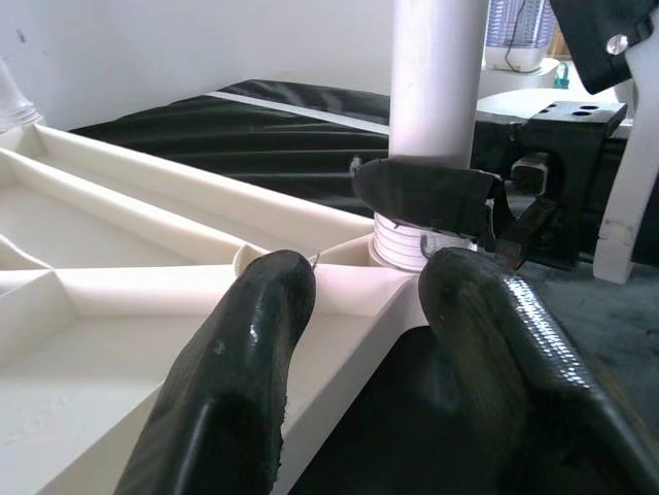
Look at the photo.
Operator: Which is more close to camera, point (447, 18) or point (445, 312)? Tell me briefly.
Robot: Comparing how far point (447, 18) and point (445, 312) are from the camera, the nearer is point (445, 312).
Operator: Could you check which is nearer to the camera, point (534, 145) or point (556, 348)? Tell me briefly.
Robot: Of point (534, 145) and point (556, 348), nearest the camera position is point (556, 348).
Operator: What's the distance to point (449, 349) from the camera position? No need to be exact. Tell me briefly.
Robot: The camera sees point (449, 349) at a depth of 0.08 metres.
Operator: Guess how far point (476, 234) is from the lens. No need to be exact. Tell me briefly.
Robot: In this image, the depth of point (476, 234) is roughly 0.16 metres.
